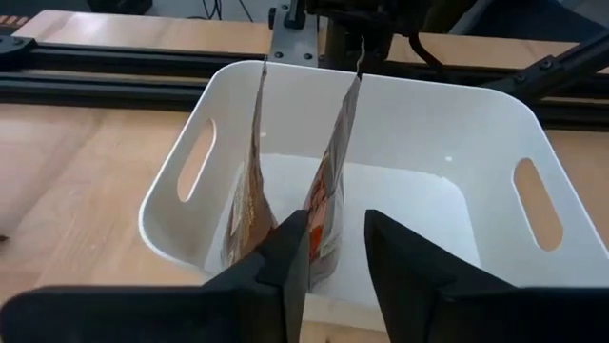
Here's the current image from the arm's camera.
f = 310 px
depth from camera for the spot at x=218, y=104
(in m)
The spot at x=218, y=104 sits about 0.191 m away.
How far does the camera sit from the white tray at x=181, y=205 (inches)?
That's 6.2 in.
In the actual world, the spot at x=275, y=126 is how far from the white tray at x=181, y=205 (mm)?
Best guess: 101 mm.
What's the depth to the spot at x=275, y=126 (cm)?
It's 23.3 cm away.
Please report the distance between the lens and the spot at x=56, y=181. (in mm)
Somewhere near 229 mm.
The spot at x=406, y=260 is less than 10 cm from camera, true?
yes
